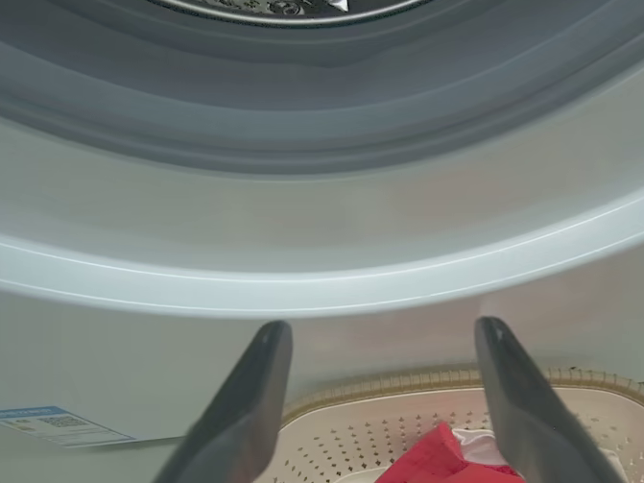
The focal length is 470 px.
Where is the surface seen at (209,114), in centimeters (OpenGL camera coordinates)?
(-4.2, 4.7, -18.6)

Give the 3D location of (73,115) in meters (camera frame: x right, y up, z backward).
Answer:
(-0.091, 0.046, -0.185)

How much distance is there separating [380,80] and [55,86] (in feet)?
0.375

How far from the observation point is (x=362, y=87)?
0.570 feet

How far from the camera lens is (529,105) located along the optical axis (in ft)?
0.564

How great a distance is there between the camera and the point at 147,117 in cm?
18.7

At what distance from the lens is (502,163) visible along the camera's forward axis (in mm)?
187

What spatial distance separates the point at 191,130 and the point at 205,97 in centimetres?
1.6

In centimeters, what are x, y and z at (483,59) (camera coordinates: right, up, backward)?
(5.5, 6.3, -16.0)

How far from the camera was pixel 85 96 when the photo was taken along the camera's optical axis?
0.181 meters

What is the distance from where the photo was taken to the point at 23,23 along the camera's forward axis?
0.160m

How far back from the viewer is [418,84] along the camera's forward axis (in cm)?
17.1

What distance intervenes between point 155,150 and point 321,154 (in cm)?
6.5

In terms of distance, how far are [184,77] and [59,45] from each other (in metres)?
0.039

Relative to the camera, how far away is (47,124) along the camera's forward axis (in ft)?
0.613

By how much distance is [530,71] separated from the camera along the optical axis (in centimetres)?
16.2
